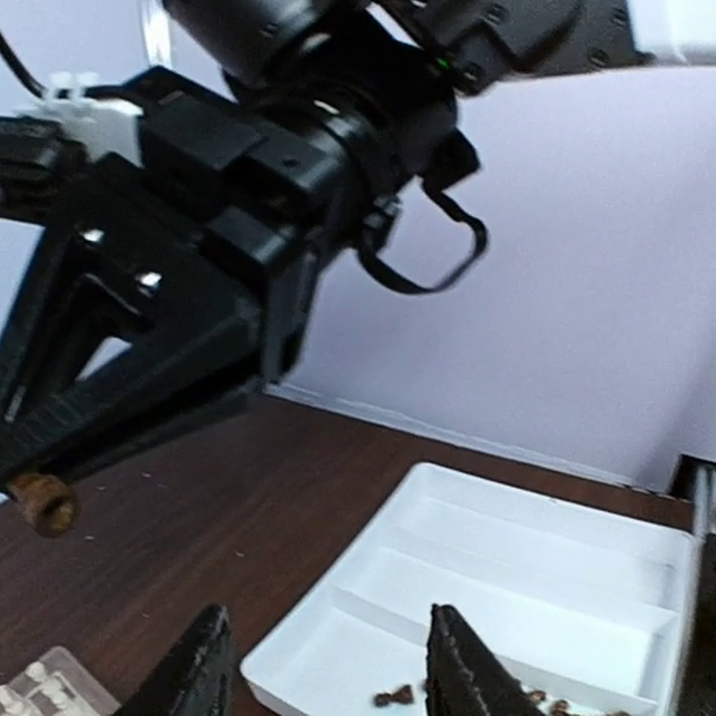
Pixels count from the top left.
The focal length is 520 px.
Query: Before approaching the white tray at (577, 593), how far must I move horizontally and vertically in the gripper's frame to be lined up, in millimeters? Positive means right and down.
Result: (+196, +225)
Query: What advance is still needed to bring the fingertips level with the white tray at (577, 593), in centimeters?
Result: 18.3
